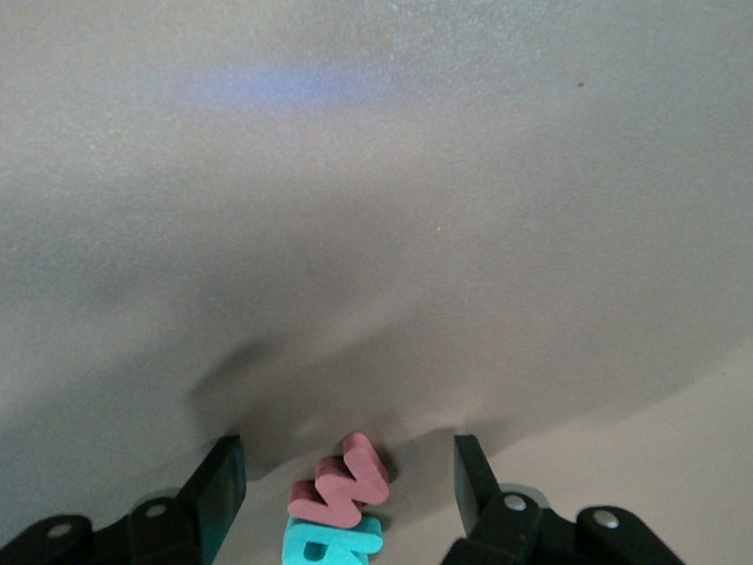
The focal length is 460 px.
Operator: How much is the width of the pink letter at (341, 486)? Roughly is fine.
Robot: 1 in
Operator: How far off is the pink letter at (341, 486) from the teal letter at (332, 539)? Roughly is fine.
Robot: 1 in
